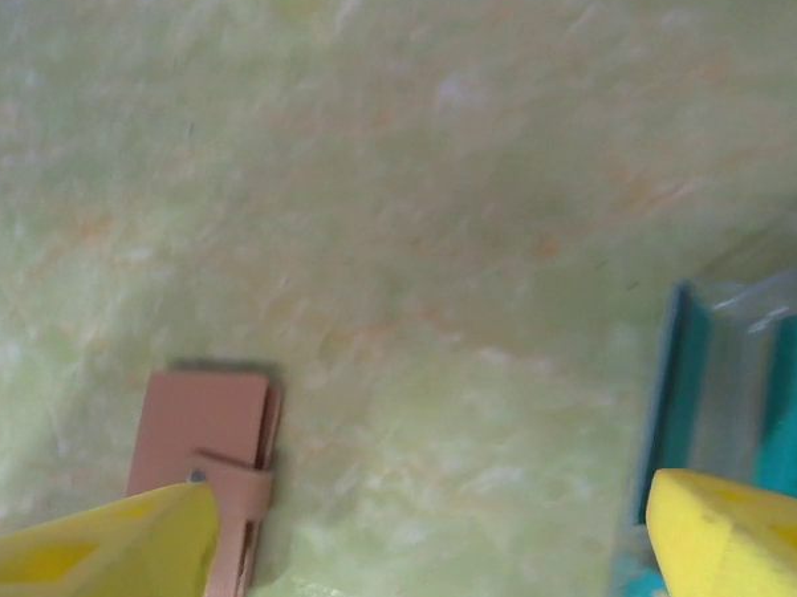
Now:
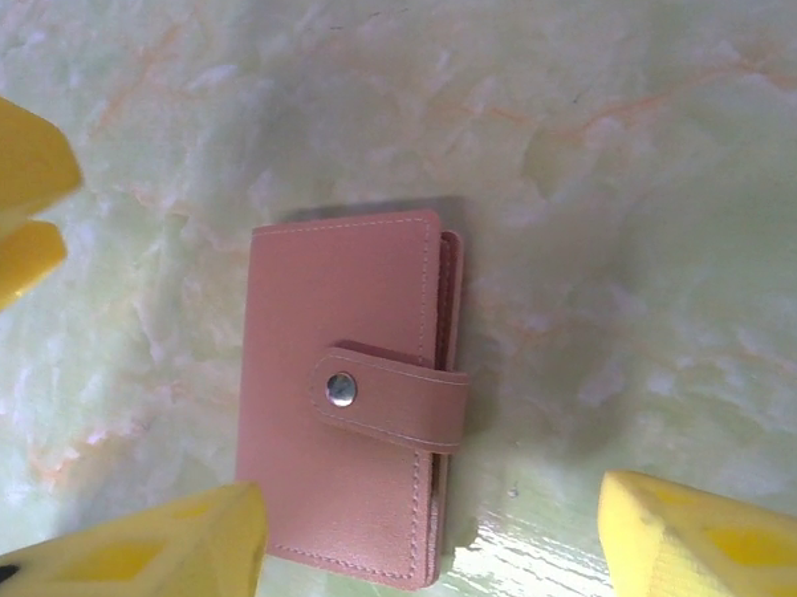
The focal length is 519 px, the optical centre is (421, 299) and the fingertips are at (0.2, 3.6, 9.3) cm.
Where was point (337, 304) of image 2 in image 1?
[201, 426]
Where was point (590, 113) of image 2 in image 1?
[355, 328]
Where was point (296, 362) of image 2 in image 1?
[171, 461]
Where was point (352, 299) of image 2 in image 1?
[210, 423]
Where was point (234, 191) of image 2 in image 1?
[139, 337]
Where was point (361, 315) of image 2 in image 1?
[214, 434]
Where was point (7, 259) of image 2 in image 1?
out of view
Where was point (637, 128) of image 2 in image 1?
[376, 340]
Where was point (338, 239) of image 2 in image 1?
[206, 385]
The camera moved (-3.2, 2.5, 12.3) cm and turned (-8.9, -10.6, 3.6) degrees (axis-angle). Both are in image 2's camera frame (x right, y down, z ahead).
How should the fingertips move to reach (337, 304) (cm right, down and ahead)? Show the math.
In image 1: (201, 426)
Lens distortion: small
With the camera's turn undone = (201, 426) rotated by (8.9, 10.6, -3.6) degrees = (316, 348)
Shift in y = 348 - 304 = 44 px
Pixels from centre = 348 - 299 = 49 px
Depth = (focal length * move down - pixels from centre * move ahead) / shift = (519 * 2.5 - 49 * 12.3) / 44 = (1297.5 - 602.7) / 44 = 694.8 / 44 = 15.8 cm
Right of the camera = (x - centre x) * depth / focal length = (337 - 421) * 15.8 / 519 = -2.6 cm
Down from the camera = (y - centre y) * depth / focal length = (304 - 299) * 15.8 / 519 = 0.2 cm
From the fingertips = (right, down, depth) - fingertips = (-2.6, 0.2, 15.8) - (0.2, 3.6, 9.3) = (-2.8, -3.4, 6.5) cm
Would closing now pinch that exact spot? no
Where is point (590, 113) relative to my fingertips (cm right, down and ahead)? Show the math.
In image 1: (355, 328)
Lens distortion: small
With the camera's turn undone = (355, 328) rotated by (8.9, 10.6, -3.6) degrees = (451, 248)
Shift in x = 451 - 590 = -139 px
Pixels from centre = 451 - 421 = 30 px
Depth = (focal length * move right - pixels from centre * move ahead) / shift = (519 * (-3.2) - 30 * 12.3) / (-139) = (-1660.8 - 369) / (-139) = -2029.8 / (-139) = 14.6 cm
Right of the camera = (x - centre x) * depth / focal length = (590 - 421) * 14.6 / 519 = 4.8 cm
Down from the camera = (y - centre y) * depth / focal length = (113 - 299) * 14.6 / 519 = -5.2 cm
From the fingertips = (right, down, depth) - fingertips = (4.8, -5.2, 14.6) - (0.2, 3.6, 9.3) = (4.6, -8.8, 5.3) cm
Would closing now pinch that exact spot? no
